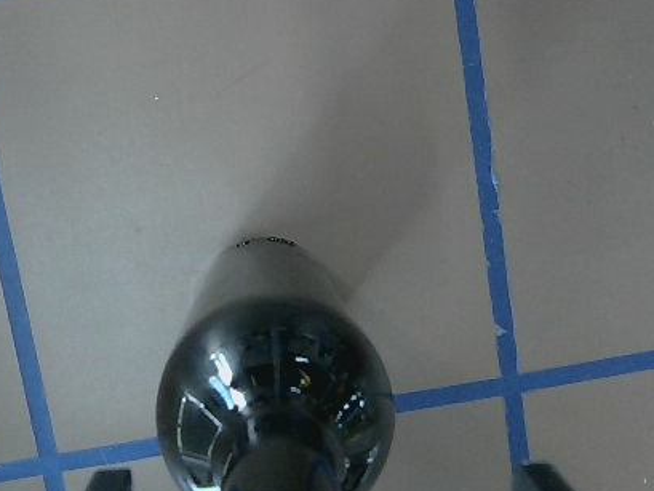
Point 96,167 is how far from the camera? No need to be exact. 35 cm.
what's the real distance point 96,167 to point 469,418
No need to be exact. 23 cm.
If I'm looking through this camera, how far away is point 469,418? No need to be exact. 39 cm.
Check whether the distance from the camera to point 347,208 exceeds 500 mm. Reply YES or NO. NO.
